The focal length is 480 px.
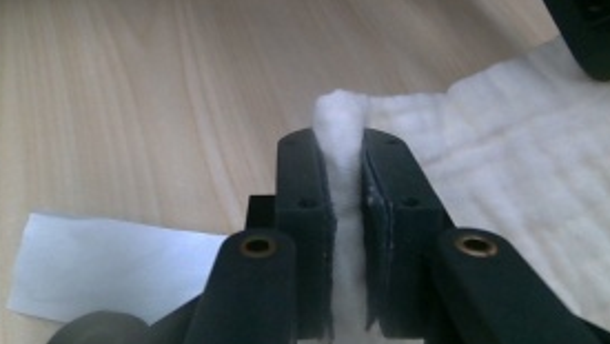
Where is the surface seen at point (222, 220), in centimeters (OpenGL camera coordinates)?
(-2.4, -1.4, -14.2)

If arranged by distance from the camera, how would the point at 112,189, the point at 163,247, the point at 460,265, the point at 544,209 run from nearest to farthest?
the point at 460,265 < the point at 544,209 < the point at 163,247 < the point at 112,189

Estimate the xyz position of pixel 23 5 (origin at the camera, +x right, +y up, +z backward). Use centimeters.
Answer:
(-12.2, 7.2, -20.1)

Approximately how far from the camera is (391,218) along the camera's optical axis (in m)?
0.075

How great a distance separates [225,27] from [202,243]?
3.54 inches

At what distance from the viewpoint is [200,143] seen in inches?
6.12

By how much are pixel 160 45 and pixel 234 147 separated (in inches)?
2.26

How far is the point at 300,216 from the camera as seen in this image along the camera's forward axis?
3.00 inches

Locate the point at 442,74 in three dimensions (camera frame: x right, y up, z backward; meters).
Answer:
(0.044, 0.031, -0.154)

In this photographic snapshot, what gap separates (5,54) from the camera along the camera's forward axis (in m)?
0.188

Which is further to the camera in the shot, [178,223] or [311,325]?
[178,223]

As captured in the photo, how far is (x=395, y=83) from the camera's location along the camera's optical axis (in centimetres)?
15.5

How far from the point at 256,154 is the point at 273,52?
0.136 feet

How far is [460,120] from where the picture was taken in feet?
0.422

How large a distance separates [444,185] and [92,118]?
0.397ft

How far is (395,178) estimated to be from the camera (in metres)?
0.084

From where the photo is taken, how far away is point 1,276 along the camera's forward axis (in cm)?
14.2

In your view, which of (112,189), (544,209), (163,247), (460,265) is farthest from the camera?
(112,189)

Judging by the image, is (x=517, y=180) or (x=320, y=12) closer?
(x=517, y=180)

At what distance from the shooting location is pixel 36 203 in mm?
153

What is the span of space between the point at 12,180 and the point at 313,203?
12.7 cm

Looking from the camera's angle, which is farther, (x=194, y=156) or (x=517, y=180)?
(x=194, y=156)
